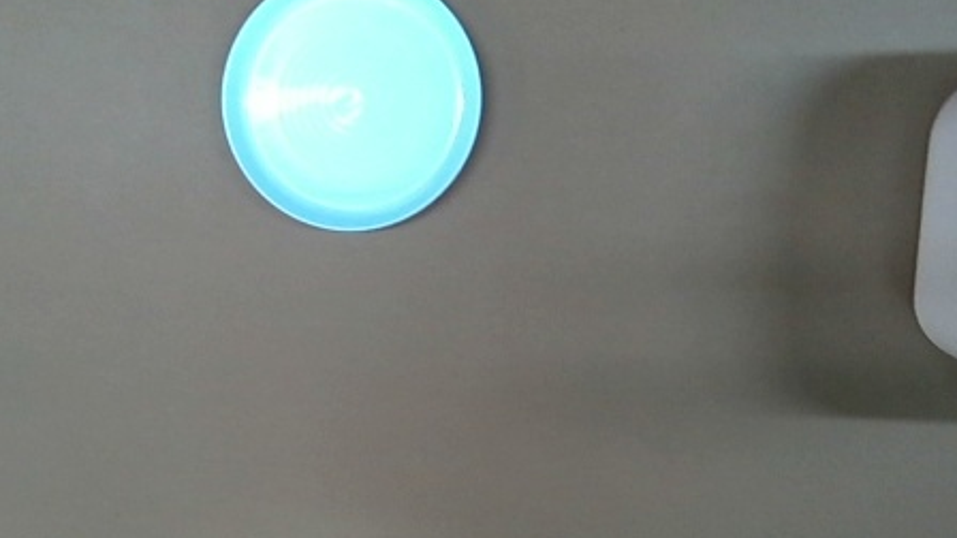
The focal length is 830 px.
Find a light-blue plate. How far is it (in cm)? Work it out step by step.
Position in the image: (353, 101)
Opposite edges: (258, 192), (445, 4)
Size in pixels = √((445 − 258)² + (192 − 4)²) = 265 px
Actual size ≈ 18.8 cm
Distance from the camera = focal length × actual size / size in pixels = 830 × 18.8 / 265 = 58.9 cm
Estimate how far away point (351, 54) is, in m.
0.595
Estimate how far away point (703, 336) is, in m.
0.603
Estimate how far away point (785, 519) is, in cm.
61.5
